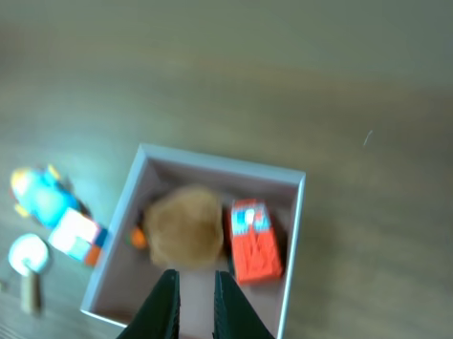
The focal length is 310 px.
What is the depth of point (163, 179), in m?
0.423
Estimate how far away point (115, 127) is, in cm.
50.2
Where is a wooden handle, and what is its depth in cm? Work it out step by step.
Location: (30, 287)
Endpoints: (31, 270), (31, 314)
Apparent span = 314 - 270 = 44 px
Actual span ≈ 5.6 cm
Depth = focal length * actual span / apparent span = 310 * 5.6 / 44 = 39.5 cm
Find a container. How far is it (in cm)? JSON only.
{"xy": [167, 168], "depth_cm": 39.0}
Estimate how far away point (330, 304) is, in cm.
35.7
